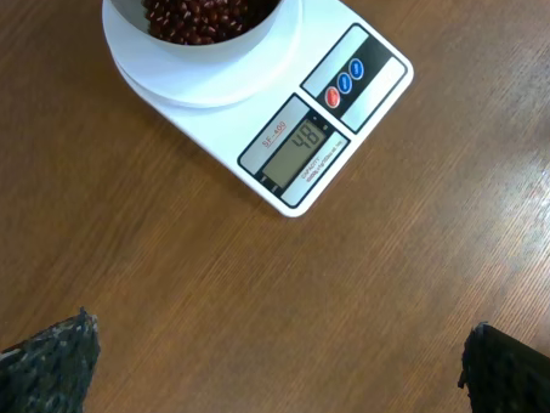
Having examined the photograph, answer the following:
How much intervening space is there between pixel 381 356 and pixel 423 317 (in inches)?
1.67

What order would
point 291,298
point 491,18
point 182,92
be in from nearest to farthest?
point 182,92, point 291,298, point 491,18

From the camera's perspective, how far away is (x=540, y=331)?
0.954 ft

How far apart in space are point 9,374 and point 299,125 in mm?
247

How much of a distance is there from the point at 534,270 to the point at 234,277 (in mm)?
230

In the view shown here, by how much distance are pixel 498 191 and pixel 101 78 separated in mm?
328

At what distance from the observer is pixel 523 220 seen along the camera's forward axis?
300mm

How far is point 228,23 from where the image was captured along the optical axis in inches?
10.36

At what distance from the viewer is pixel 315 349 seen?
291 mm

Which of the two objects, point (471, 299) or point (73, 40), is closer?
point (471, 299)

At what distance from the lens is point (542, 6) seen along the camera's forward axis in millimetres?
320

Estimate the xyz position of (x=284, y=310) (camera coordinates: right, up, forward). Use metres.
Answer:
(0.008, -0.077, 0.295)

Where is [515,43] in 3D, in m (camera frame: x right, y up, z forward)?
(0.199, 0.135, 0.317)

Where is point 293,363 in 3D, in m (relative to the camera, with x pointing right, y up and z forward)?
(0.014, -0.116, 0.290)

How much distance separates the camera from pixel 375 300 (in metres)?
0.29

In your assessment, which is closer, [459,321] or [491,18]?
[459,321]

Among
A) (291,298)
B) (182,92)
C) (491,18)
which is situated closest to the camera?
(182,92)

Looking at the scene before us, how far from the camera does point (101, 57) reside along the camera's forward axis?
1.049 ft

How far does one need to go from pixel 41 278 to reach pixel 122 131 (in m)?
0.13

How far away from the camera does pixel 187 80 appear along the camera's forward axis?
27.4 centimetres

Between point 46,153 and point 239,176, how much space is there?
15.6 centimetres

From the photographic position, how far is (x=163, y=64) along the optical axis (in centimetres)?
27.4

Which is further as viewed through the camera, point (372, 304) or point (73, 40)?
point (73, 40)
